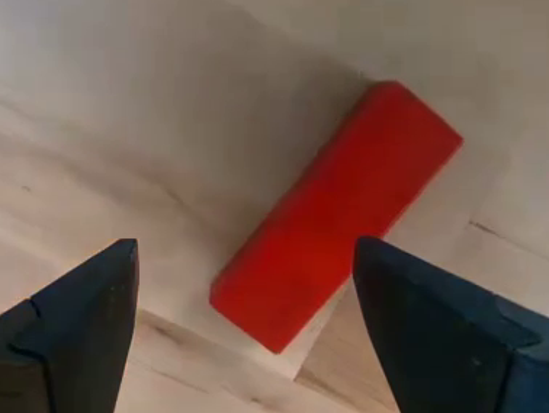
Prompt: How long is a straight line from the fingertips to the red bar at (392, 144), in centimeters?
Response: 4.6

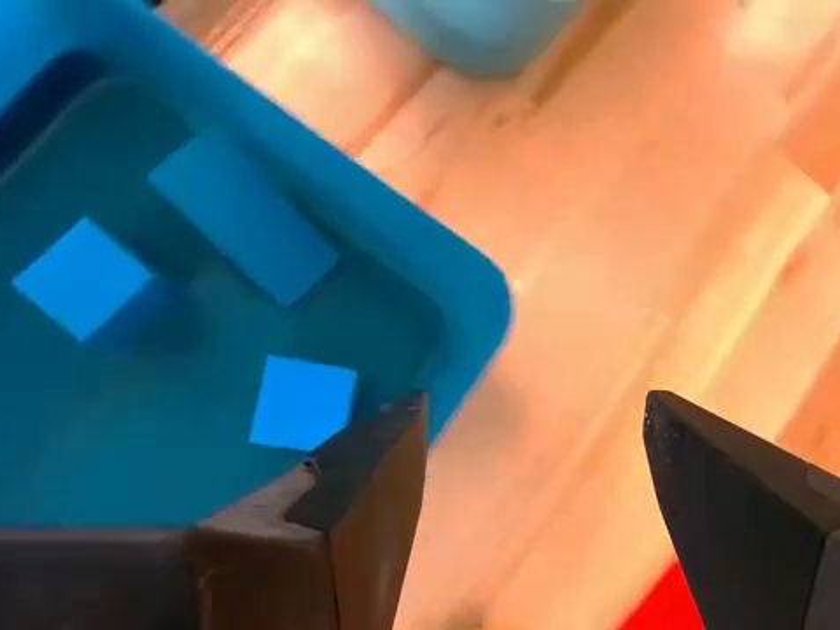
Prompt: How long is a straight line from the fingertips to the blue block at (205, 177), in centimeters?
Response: 15.7

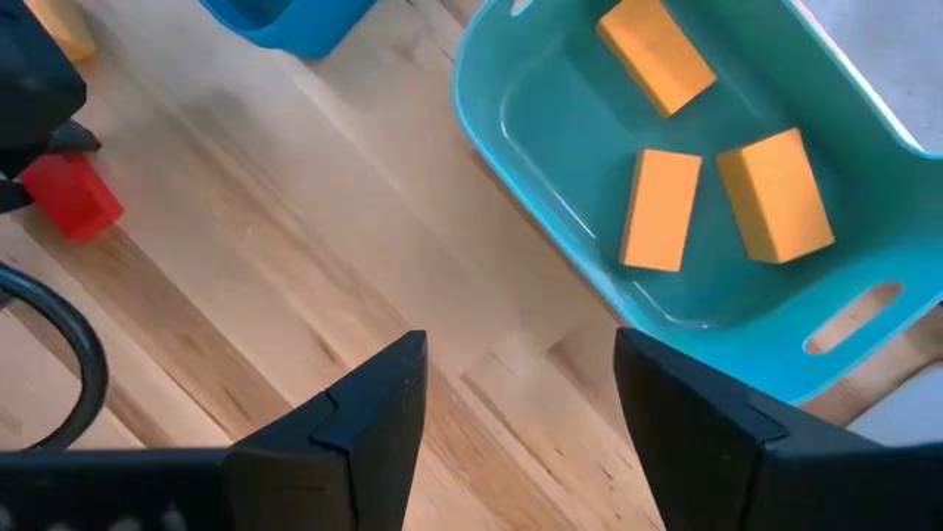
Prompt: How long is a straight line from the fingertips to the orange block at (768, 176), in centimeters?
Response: 18.8

